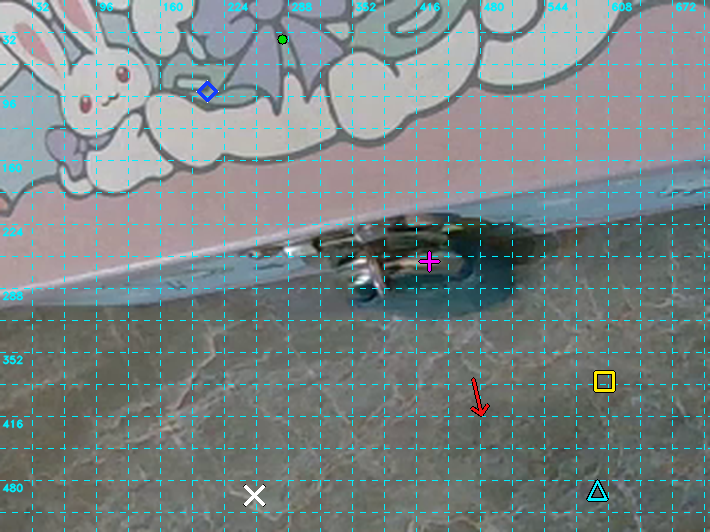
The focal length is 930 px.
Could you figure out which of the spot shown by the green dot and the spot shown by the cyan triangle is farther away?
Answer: Probably the spot shown by the cyan triangle.
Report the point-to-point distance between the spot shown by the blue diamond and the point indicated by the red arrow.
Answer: Roughly 9.0 centimeters in a straight line.
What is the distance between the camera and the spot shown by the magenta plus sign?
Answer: The camera is 14.2 centimeters from the spot shown by the magenta plus sign.
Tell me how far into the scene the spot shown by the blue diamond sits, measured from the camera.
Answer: It's 11.7 centimeters away.
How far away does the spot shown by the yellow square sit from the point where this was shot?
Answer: I'd estimate 17.0 centimeters.
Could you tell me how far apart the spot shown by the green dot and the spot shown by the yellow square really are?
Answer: Around 9.2 centimeters.
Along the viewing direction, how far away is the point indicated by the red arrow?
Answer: That's 17.8 centimeters.
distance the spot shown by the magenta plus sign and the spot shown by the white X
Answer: I'd say 7.9 centimeters.
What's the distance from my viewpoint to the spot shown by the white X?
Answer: 19.5 centimeters.
